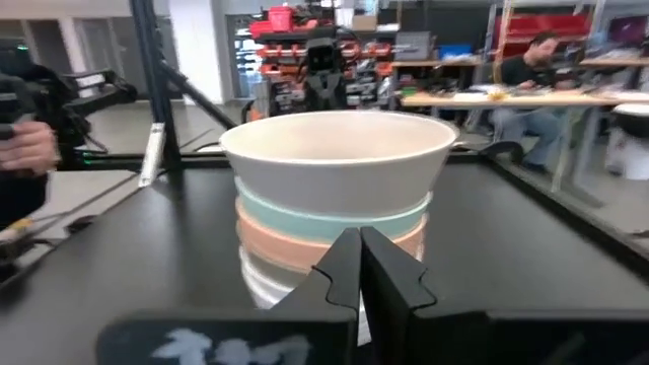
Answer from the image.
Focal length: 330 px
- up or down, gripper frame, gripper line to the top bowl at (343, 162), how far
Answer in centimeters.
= 0.3 up
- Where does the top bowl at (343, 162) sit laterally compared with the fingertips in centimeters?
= 0.1 to the left
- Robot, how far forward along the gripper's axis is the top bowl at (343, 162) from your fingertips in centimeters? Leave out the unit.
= 7.5
